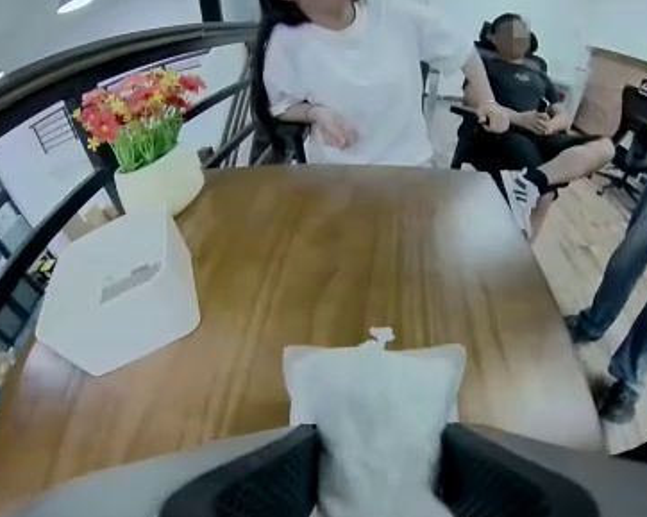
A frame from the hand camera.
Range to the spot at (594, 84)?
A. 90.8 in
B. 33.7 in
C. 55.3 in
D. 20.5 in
A. 90.8 in
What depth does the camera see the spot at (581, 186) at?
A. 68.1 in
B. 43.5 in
A. 68.1 in
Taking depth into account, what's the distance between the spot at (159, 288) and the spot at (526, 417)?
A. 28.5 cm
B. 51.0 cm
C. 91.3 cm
A. 28.5 cm
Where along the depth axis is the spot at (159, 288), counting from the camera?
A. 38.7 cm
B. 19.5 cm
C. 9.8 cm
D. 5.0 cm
B. 19.5 cm
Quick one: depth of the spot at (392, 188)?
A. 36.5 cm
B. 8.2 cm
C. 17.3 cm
A. 36.5 cm
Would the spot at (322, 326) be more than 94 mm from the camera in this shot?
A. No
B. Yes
B. Yes
